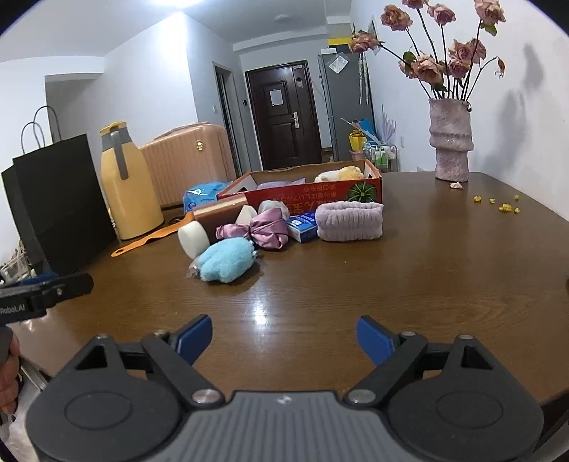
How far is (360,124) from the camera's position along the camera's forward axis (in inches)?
99.59

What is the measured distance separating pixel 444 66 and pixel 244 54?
15.908ft

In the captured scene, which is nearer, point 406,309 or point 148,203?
point 406,309

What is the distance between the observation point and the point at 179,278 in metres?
0.386

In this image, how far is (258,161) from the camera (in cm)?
469.5

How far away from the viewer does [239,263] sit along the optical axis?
1.137 ft

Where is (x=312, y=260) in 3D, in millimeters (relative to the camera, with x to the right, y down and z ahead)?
(38, 5, 365)

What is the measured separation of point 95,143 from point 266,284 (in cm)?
397.9

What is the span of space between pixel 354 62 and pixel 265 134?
2.480 meters

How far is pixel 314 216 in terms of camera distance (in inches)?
17.29

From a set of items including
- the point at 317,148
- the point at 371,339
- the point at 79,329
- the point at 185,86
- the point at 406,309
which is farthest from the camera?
the point at 317,148

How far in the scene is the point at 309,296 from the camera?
299mm

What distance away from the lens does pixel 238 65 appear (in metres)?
3.821

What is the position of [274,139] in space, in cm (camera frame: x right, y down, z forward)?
(-21.7, -219.4, 460.8)

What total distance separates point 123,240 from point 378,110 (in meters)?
2.717

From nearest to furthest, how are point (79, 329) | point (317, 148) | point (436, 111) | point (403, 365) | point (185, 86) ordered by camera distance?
point (403, 365), point (79, 329), point (436, 111), point (185, 86), point (317, 148)

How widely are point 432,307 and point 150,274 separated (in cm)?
42.1

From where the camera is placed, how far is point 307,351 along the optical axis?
0.746 ft

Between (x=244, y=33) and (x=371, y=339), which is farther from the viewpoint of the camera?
(x=244, y=33)

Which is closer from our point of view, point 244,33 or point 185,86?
point 185,86

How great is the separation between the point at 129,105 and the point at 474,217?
363.0cm

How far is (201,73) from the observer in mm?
2586

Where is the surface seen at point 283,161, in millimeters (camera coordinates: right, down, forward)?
(-31, -1813, 4774)
